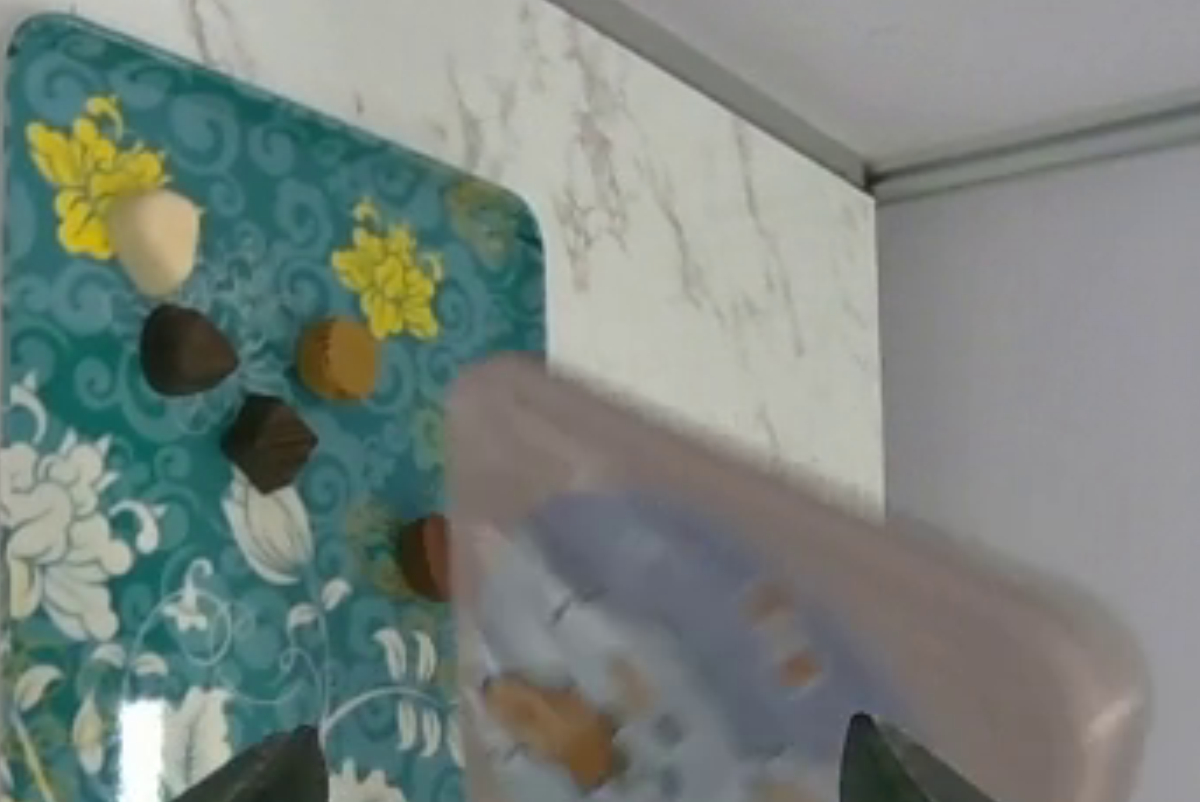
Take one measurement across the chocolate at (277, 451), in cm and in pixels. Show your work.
Physical size ≈ 2.9 cm
Edges: (239, 413), (298, 472)
Size in pixels = √((298 - 239)² + (472 - 413)²) = 83 px
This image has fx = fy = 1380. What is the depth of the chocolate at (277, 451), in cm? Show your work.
Depth = focal length · physical size / size in pixels = 1380 · 2.9 / 83 = 48.2 cm
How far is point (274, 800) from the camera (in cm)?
12.4
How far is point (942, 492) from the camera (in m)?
0.995
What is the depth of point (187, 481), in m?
0.465
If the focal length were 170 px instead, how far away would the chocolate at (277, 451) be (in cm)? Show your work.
Depth = focal length · physical size / size in pixels = 170 · 2.9 / 83 = 5.9 cm
